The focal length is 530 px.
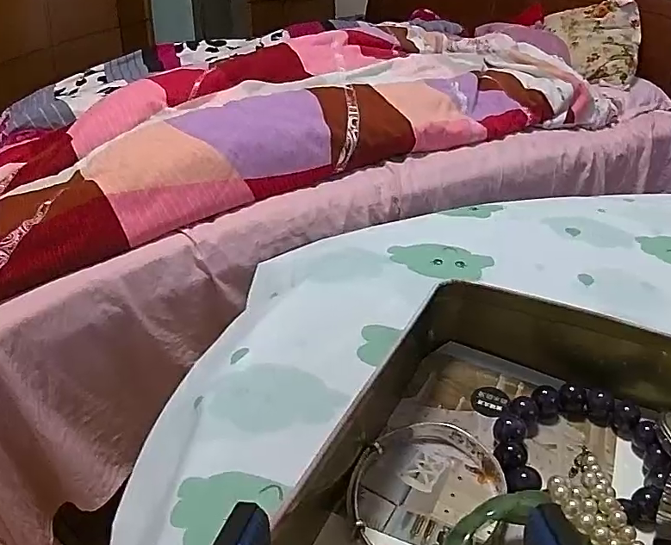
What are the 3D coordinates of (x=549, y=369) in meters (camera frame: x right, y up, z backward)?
(0.102, -0.045, -0.237)

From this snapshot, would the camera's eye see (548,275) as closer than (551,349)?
No

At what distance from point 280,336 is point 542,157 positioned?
97.9 cm

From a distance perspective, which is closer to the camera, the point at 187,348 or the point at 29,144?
the point at 187,348

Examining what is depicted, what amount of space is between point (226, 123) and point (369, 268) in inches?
23.92

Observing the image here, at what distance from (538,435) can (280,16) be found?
11.423 feet

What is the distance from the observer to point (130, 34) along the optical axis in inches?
106.92

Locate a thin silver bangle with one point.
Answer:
(379, 472)

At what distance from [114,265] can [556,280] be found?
59.2cm

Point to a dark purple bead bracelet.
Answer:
(570, 404)

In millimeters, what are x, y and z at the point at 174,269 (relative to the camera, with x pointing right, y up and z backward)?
(-227, 11, -729)

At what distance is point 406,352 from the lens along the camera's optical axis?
0.697 ft

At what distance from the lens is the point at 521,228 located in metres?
0.38

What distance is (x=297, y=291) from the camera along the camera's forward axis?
31.8 centimetres

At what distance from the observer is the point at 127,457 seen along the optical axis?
759 millimetres

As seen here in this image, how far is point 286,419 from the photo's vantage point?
0.23 m

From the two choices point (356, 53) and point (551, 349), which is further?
point (356, 53)

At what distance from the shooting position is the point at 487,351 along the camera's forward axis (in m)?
0.25

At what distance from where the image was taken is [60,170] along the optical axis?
2.965ft
